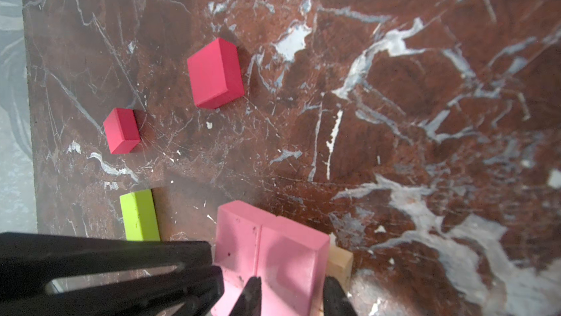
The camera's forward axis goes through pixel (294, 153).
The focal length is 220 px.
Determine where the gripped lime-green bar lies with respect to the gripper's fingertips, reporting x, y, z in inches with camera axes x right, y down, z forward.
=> [-5.1, -0.6, 3.9]
